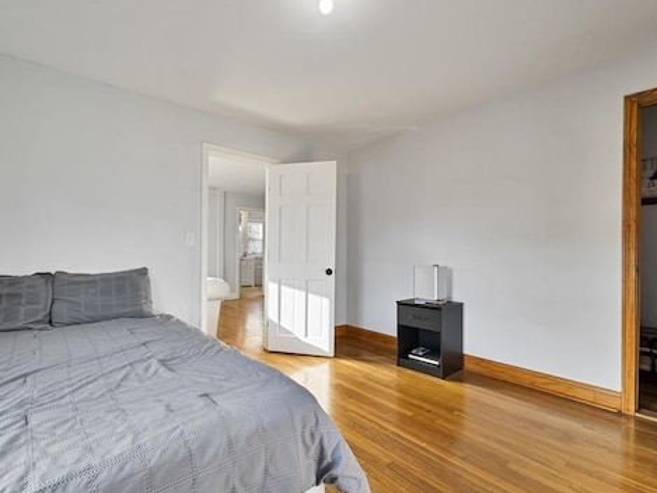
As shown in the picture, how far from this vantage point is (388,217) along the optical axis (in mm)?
4072

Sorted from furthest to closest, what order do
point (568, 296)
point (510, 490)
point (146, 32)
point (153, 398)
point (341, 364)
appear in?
point (341, 364)
point (568, 296)
point (146, 32)
point (510, 490)
point (153, 398)

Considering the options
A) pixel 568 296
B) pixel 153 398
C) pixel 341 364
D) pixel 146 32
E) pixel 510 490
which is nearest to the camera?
pixel 153 398

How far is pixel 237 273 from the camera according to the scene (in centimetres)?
742

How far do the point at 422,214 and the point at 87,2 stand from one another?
10.4ft

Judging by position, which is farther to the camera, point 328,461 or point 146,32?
point 146,32

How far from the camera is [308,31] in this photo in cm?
207

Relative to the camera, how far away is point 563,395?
2.76 meters

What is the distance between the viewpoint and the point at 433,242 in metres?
3.64

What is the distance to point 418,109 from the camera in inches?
130

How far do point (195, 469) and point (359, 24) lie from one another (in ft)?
7.44

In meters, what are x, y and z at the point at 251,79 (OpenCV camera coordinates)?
(-0.61, -1.28, 2.62)

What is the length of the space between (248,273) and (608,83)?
7504 millimetres

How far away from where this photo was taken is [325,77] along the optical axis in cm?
265

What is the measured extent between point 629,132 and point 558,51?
739mm

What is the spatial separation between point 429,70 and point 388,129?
122 cm

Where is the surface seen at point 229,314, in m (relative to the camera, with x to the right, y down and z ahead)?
(-1.71, 1.14, 5.68)

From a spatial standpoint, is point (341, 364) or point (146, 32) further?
point (341, 364)

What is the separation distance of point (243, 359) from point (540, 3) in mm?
2376

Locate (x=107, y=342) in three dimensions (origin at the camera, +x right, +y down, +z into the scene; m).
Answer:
(-1.17, 0.50, 1.71)

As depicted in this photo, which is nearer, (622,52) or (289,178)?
(622,52)

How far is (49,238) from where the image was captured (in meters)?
2.31

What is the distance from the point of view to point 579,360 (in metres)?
2.71
